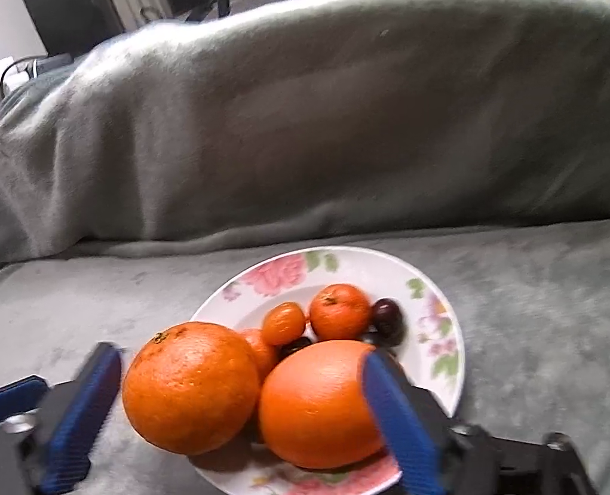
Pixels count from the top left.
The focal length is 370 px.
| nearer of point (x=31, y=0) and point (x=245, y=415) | point (x=245, y=415) |
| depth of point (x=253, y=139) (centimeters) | 27.5 |
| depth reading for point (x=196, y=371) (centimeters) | 15.2 |
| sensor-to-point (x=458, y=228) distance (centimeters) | 30.7 |
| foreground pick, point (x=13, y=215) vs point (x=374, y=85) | point (x=374, y=85) |
